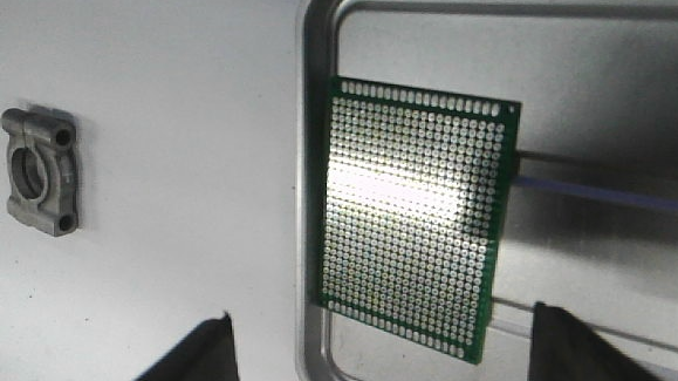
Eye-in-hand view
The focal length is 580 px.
### Does the robot need to move its hand up or down, as its camera sees things, to point at the silver tray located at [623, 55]?
up

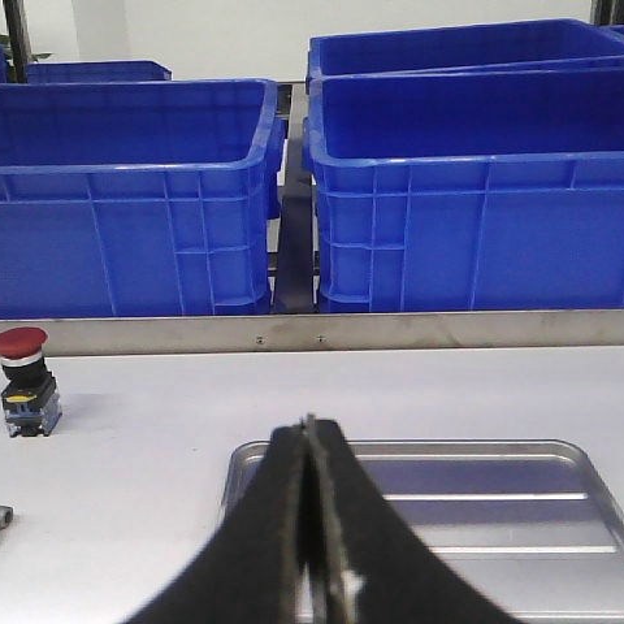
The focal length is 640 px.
### Does the robot need to move its hand up or down, as its camera sees things, to point at the silver tray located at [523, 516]?
down

